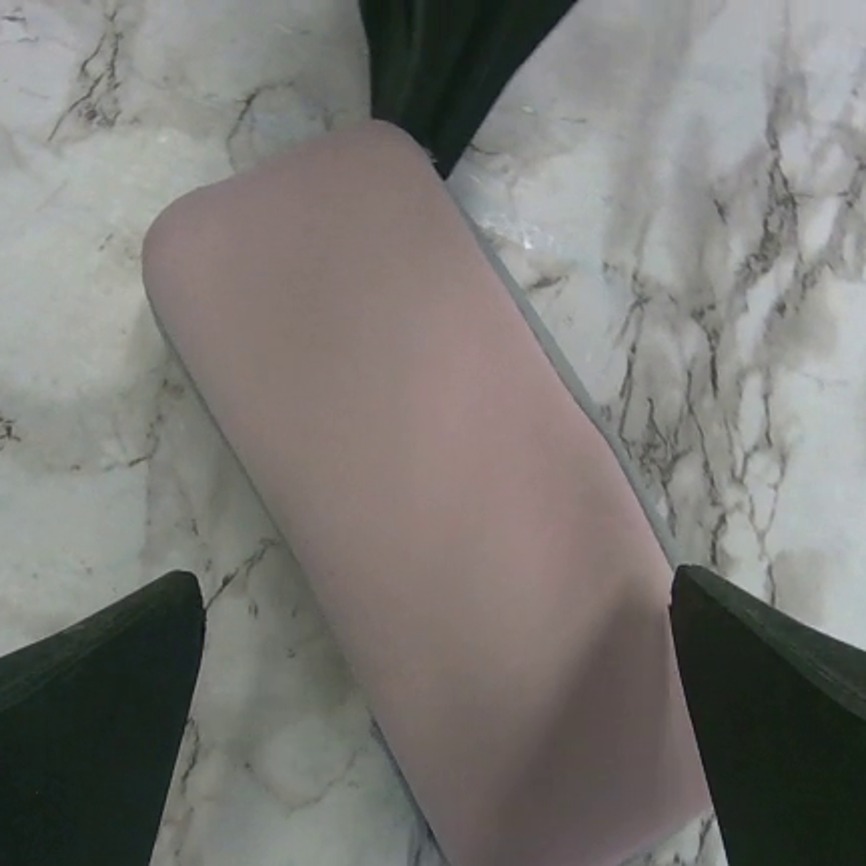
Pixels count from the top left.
(1) If you measured the pale pink oblong case with a tape, what would you get along its longest side in cm? Reply in plain English.
Solution: around 16.2 cm
(2) Quick one: depth of the pale pink oblong case in cm? Reply in plain English.
Solution: It's roughly 15.8 cm from the lens.
(3) In this image, is the pale pink oblong case narrower than 10 cm?
Solution: yes
